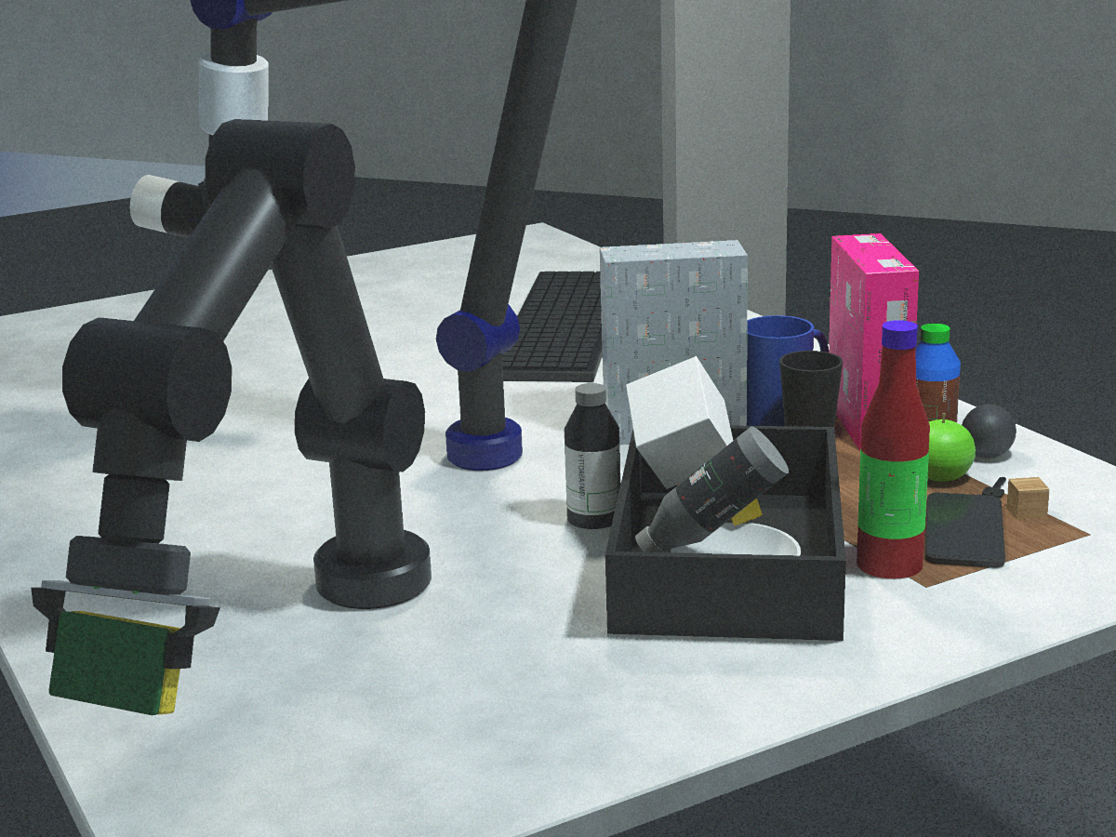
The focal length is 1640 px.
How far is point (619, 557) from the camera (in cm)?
138.0
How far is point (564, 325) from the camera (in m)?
2.154
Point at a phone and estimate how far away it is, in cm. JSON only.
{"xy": [964, 530], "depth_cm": 155.4}
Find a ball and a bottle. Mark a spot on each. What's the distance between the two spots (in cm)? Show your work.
Ball: at (990, 430), depth ~ 170.5 cm
Bottle: at (714, 493), depth ~ 144.1 cm
Difference across the image ~ 31.7 cm
Depth difference = 170.5 - 144.1 = 26.4 cm
Distance = sqrt(difference across the image**2 + depth difference**2) = sqrt(31.7**2 + 26.4**2) = 41.3 cm
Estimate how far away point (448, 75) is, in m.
5.677
